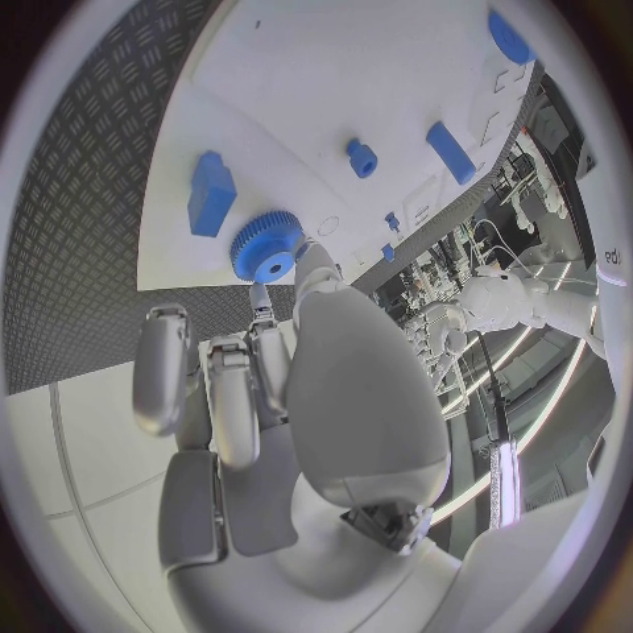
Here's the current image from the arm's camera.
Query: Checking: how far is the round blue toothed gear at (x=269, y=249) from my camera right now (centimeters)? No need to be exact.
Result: I'd estimate 12 centimeters.
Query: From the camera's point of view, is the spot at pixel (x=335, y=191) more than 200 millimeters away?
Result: No
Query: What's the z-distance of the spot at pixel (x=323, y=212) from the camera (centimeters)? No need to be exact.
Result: Maybe 14 centimeters.
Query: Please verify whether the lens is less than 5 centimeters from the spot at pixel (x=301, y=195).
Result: No
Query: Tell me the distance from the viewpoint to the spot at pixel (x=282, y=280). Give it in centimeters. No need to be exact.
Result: Approximately 22 centimeters.
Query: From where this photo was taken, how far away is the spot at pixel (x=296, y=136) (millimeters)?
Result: Estimated at 70 millimeters.
